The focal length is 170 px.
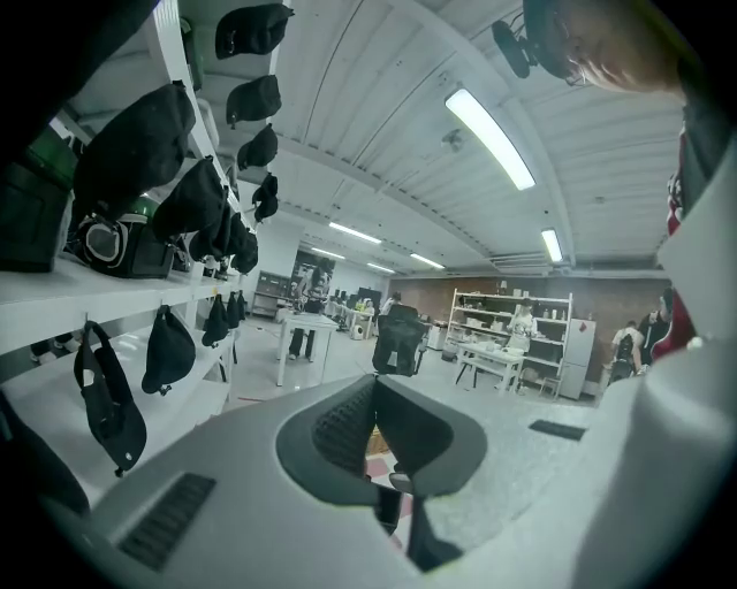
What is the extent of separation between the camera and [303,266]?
4.465 m

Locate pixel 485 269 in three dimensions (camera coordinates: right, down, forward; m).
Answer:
(3.139, -0.567, 4.213)

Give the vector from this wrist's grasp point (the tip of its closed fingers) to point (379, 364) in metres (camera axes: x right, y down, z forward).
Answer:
(0.094, 0.758, 1.709)

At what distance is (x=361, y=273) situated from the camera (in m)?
4.816

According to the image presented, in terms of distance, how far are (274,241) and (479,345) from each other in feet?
16.027

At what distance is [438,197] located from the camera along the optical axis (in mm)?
2398

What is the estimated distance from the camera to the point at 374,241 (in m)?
3.757

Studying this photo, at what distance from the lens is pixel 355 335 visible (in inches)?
174.82

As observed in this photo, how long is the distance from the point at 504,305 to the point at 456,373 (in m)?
2.447

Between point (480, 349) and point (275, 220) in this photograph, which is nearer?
point (480, 349)

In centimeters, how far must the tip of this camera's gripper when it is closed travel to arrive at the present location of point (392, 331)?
175.0

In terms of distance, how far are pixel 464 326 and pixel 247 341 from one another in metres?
4.900

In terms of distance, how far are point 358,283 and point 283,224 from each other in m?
2.565

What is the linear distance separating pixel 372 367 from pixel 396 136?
10.632 feet

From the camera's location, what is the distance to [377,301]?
4.865 meters

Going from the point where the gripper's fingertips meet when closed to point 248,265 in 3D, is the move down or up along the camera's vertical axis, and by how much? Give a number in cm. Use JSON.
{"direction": "up", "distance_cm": 23.6}

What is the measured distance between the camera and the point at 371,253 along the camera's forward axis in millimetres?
4680

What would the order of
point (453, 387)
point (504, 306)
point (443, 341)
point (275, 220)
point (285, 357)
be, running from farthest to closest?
point (443, 341) → point (275, 220) → point (504, 306) → point (453, 387) → point (285, 357)

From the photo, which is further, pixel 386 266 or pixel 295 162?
pixel 386 266

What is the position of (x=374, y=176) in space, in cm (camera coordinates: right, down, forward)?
(6.7, -164.5, 223.6)

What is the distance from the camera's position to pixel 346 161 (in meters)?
2.034

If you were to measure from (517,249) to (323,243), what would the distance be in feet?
15.643

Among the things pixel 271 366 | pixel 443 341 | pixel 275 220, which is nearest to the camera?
pixel 271 366

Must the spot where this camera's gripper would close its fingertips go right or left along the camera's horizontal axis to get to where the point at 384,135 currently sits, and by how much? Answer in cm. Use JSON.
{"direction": "right", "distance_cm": 14.3}

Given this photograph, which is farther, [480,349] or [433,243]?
[433,243]

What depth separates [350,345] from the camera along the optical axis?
3775mm

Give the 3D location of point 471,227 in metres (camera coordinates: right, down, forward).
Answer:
(1.939, -1.216, 2.941)
